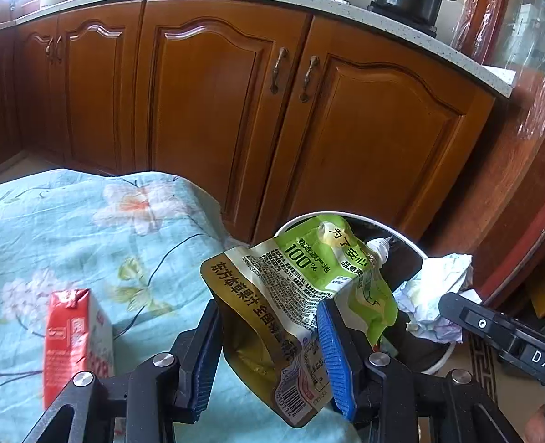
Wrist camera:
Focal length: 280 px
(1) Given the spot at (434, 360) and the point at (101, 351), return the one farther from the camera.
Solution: The spot at (434, 360).
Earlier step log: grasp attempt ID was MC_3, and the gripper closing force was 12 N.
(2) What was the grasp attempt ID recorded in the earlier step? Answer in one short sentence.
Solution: The grasp attempt ID was MC_3.
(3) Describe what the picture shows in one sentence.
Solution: A black gripper holds a crumpled green and gold wrapper over a round bin, beside a light blue floral cloth with a red box on it and in front of brown cabinets.
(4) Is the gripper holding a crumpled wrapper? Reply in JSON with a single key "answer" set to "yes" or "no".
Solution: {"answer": "yes"}
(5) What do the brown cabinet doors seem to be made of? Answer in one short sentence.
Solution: The cabinet doors seem to be made of wood.
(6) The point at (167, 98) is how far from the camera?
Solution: About 0.684 meters.
